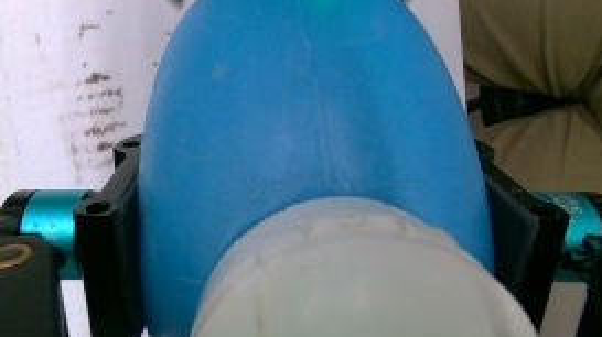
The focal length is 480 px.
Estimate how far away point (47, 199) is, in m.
0.091
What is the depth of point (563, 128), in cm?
45.0
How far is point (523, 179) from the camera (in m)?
0.437
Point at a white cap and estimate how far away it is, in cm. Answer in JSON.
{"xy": [362, 322], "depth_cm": 5.5}
